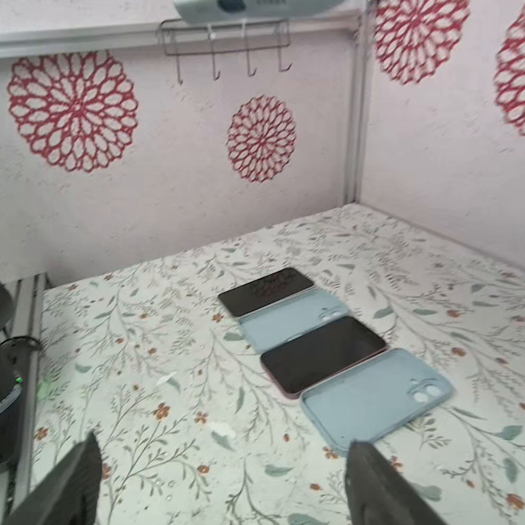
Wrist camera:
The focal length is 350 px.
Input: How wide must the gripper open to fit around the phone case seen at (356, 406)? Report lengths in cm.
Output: 7.8cm
